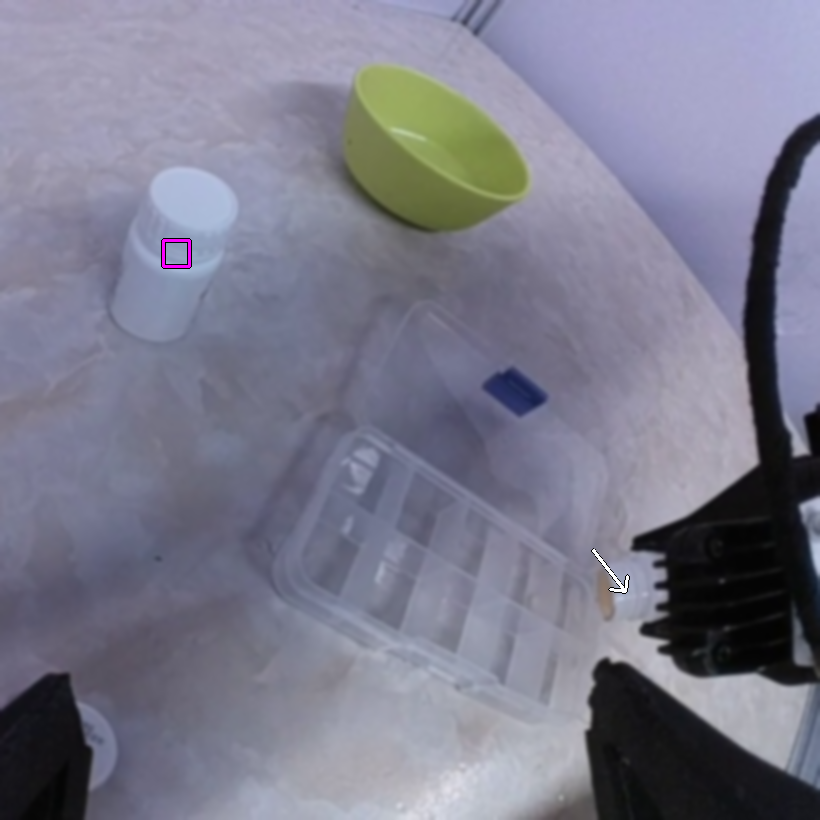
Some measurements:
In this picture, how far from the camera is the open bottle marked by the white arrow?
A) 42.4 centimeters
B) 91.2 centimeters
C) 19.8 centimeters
C
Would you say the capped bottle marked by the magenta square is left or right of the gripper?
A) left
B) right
A
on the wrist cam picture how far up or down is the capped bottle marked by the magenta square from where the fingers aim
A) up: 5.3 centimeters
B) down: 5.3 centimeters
A
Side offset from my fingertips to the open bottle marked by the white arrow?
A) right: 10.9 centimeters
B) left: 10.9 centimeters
A
